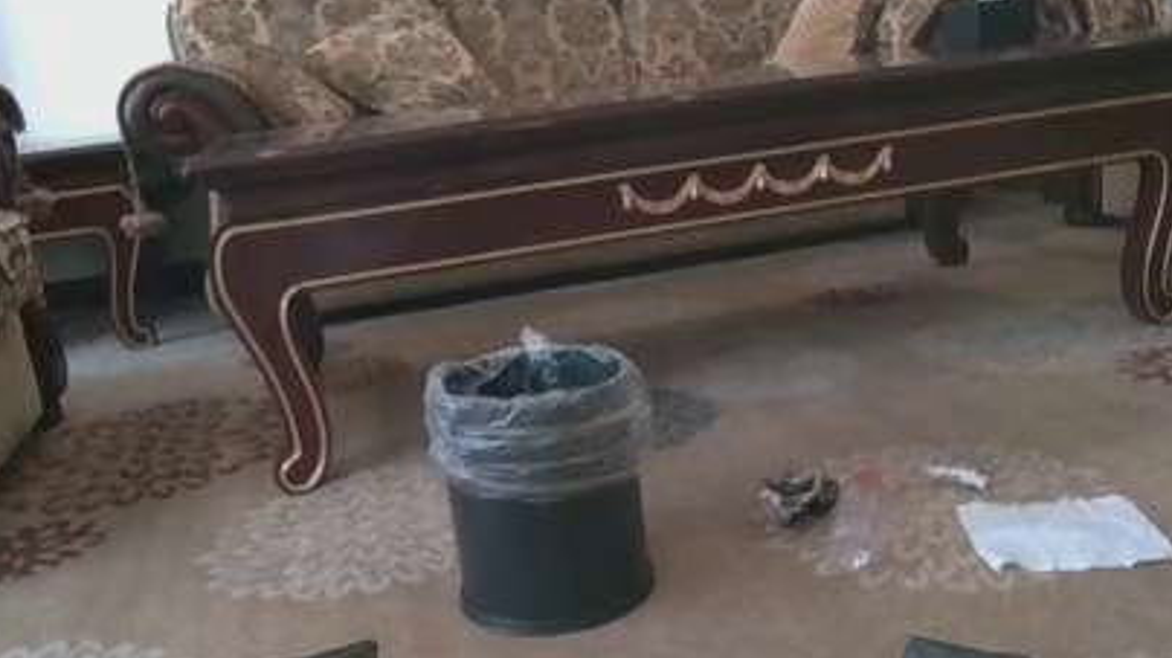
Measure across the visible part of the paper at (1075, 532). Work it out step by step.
Actual size ≈ 20.7 cm
Opposite edges: (969, 539), (1157, 528)
Size in pixels = √((1157 − 969)² + (539 − 528)²) = 188 px
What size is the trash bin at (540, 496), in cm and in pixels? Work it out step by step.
Actual size ≈ 33.1 cm
Opposite edges: (535, 340), (545, 632)
Size in pixels = √((545 − 535)² + (632 − 340)²) = 292 px
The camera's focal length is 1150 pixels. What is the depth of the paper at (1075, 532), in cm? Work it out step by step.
Depth = focal length × actual size / size in pixels = 1150 × 20.7 / 188 = 126.6 cm
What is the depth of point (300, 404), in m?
1.70
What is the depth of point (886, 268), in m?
2.74
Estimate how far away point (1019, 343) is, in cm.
203.9
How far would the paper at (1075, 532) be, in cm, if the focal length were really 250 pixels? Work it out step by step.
Depth = focal length × actual size / size in pixels = 250 × 20.7 / 188 = 27.5 cm
